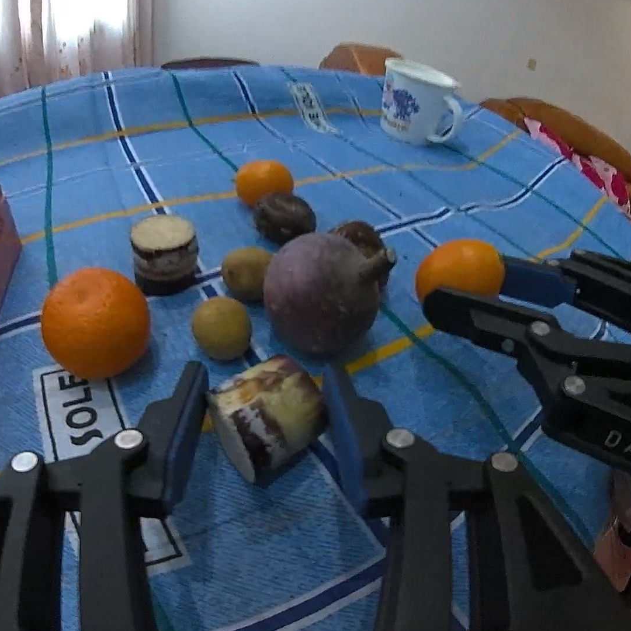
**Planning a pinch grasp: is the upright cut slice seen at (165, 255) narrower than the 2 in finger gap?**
yes

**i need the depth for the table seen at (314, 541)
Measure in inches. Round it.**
roughly 4 in

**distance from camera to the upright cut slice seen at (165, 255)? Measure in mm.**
roughly 162 mm

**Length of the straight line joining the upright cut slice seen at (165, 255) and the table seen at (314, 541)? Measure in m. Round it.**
roughly 0.13 m

